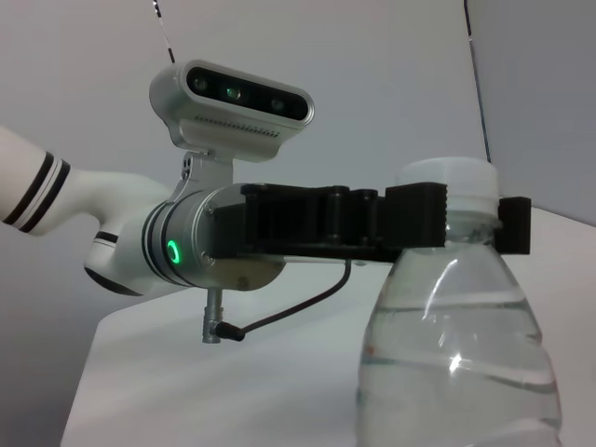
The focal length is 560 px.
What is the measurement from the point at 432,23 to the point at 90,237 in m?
0.553

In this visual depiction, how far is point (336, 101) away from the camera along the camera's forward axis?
31.13 inches

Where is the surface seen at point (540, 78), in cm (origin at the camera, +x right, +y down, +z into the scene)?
(28.3, -17.5, 68.1)

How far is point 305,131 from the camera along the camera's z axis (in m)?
0.794

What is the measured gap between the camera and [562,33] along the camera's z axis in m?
0.620

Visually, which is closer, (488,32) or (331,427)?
(331,427)

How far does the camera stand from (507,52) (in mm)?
731

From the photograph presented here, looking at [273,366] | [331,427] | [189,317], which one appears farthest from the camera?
[189,317]

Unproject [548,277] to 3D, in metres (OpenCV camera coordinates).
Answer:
(0.246, 0.054, 0.572)

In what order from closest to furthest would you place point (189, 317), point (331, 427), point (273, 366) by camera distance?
1. point (331, 427)
2. point (273, 366)
3. point (189, 317)

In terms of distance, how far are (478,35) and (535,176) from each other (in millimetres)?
209

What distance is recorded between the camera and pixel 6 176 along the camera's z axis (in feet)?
1.290

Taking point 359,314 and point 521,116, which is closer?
point 359,314

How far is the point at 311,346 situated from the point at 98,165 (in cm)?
39.4

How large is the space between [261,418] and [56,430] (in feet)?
1.682

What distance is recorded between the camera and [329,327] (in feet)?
1.917

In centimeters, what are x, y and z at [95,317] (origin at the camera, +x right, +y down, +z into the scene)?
(-29.3, 13.0, 79.7)

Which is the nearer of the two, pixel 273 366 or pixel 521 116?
pixel 273 366

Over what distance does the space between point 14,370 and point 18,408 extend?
6.0 centimetres

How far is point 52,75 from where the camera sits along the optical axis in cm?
70.8

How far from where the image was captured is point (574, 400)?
39.2 centimetres

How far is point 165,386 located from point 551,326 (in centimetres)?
35.9

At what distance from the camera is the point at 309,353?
0.544 meters
